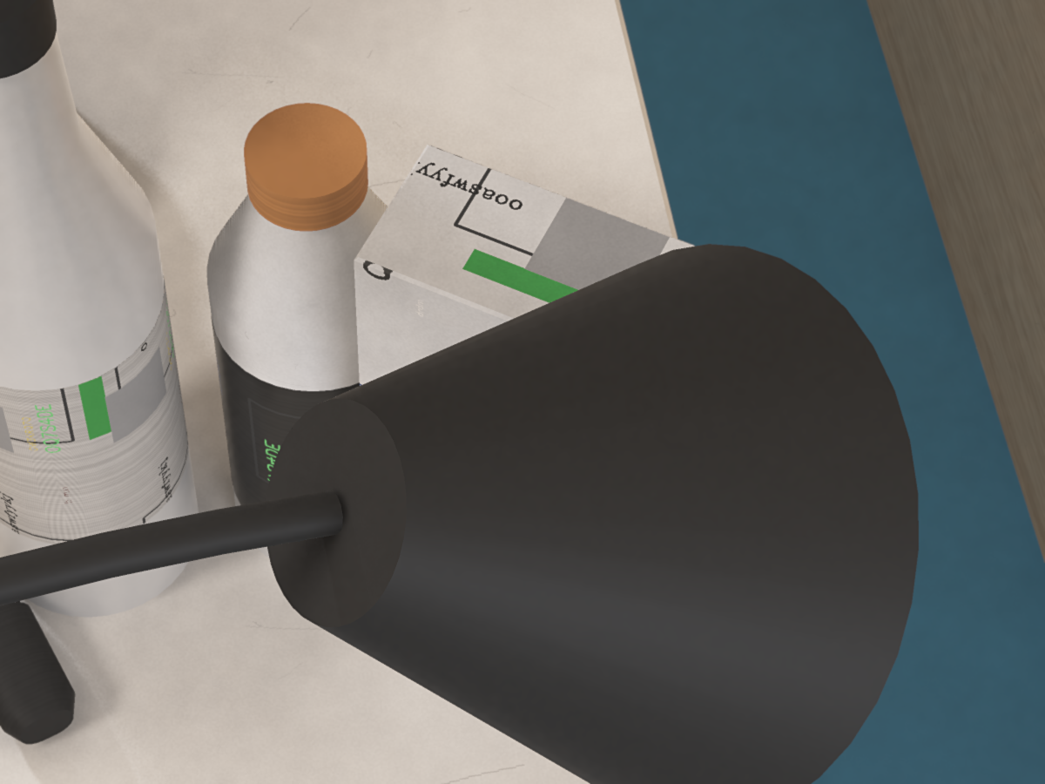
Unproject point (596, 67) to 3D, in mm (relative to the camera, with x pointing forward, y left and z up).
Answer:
(852, -24, 108)

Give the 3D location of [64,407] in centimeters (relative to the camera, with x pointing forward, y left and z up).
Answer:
(64.3, 11.5, -0.4)

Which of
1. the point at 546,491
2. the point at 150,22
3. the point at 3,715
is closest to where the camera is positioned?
the point at 546,491

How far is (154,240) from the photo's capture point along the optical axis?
634 mm

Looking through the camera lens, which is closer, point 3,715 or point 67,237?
point 67,237

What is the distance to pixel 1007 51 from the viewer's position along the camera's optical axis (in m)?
1.513

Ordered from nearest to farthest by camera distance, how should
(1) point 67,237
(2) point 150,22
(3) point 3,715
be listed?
1. (1) point 67,237
2. (3) point 3,715
3. (2) point 150,22

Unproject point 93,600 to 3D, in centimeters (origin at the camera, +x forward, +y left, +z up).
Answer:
(72.4, 12.1, -5.9)

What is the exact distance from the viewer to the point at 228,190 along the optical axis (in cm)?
81.9

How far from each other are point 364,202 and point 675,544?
0.215m

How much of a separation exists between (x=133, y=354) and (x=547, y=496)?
8.92 inches

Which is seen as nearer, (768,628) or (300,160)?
(768,628)

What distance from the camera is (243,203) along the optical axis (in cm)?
64.9

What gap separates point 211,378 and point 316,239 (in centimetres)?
15.6

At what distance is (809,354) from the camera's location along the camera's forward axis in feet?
1.551

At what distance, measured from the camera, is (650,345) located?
1.532 feet

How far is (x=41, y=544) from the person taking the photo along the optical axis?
2.295 feet

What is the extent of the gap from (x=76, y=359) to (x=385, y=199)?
20.8 centimetres

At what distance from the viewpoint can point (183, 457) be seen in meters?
0.707

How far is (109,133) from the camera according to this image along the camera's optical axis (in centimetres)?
83.1

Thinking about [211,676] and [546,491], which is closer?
[546,491]

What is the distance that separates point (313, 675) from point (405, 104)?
0.212 meters
